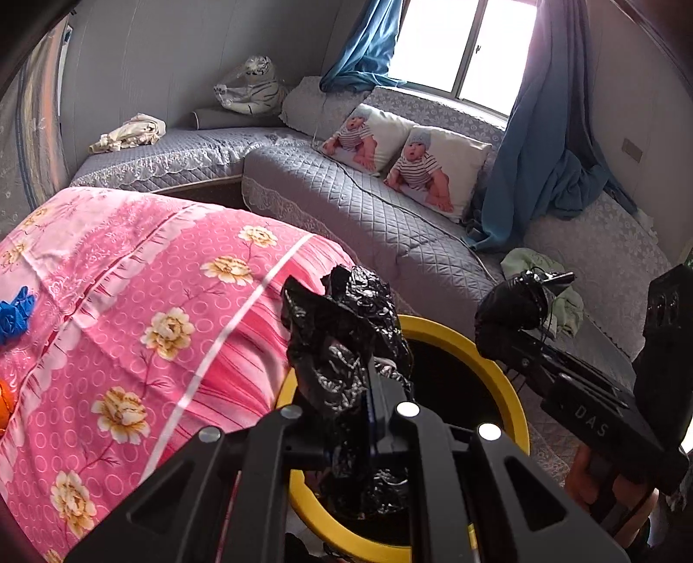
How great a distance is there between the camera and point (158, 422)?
0.127m

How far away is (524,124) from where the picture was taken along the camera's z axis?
0.755 meters

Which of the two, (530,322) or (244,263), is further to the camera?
(244,263)

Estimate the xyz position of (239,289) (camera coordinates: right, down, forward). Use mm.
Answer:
(-100, -4, 234)

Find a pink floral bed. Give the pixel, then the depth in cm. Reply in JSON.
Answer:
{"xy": [130, 281], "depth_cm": 20.8}

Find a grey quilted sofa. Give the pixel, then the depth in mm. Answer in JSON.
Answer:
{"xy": [347, 203], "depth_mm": 779}

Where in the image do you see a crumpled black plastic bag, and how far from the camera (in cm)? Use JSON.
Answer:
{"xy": [347, 329], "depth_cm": 10.1}

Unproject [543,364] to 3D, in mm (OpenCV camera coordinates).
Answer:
(106, 38, 111)

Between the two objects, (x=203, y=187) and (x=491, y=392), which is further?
(x=203, y=187)

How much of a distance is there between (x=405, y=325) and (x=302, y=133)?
1807mm

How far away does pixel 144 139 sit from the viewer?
99.9cm

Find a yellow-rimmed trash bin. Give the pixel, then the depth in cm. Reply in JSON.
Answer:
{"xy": [462, 383], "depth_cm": 30.6}

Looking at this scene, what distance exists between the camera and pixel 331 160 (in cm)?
115.9

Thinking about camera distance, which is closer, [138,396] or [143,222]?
[138,396]

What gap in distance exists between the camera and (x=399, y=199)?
95.8 cm

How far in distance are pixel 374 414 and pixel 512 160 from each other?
113.5 centimetres

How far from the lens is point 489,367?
285mm

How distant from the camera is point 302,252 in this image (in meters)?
0.334

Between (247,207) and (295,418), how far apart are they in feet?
4.369

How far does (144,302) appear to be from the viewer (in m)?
0.194

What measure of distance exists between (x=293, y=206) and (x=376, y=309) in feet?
2.902
